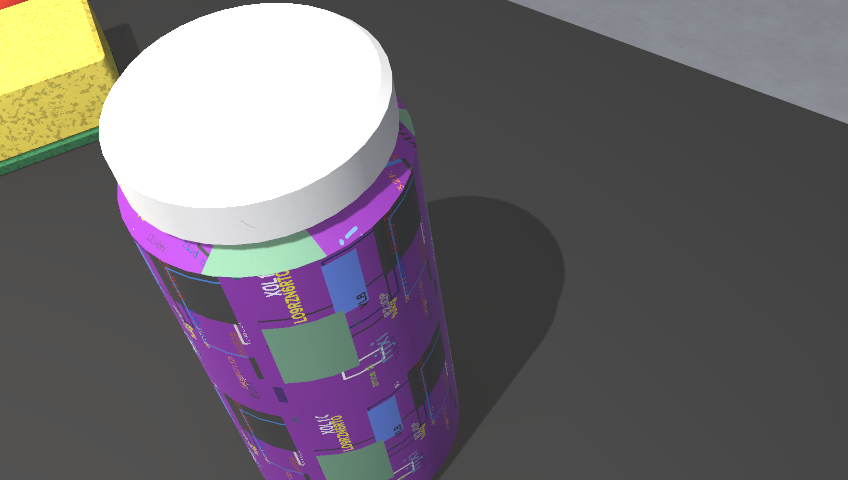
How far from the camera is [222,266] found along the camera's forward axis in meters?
0.189

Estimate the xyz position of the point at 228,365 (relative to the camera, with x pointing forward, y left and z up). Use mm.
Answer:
(220, 46, -29)

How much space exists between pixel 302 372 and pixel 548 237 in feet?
0.492

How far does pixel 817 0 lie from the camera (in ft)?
5.747

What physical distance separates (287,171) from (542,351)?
0.158 meters

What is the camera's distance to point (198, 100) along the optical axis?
194mm

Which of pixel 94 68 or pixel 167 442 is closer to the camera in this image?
pixel 167 442

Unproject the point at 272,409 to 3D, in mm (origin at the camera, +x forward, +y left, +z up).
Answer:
(231, 37, -42)

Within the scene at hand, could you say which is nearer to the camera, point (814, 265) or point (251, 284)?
point (251, 284)

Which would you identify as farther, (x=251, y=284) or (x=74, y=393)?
(x=74, y=393)

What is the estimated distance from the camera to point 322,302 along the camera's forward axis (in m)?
0.199

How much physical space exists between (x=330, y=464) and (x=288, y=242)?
88 mm

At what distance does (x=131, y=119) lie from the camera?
0.192 metres

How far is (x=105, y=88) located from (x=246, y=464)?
17.7 centimetres

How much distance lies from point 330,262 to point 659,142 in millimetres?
212

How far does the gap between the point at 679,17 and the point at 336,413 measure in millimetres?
1676

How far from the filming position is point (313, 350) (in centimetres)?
21.1

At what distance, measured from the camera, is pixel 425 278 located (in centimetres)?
22.7

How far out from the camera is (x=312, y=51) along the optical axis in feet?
0.655

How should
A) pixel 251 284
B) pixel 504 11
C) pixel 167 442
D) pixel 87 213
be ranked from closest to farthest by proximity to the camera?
pixel 251 284
pixel 167 442
pixel 87 213
pixel 504 11

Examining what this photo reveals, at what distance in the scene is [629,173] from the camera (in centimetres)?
35.9

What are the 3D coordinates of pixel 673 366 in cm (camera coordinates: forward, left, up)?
(30.4, -8.0, -4.1)

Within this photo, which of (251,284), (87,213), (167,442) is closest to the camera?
(251,284)
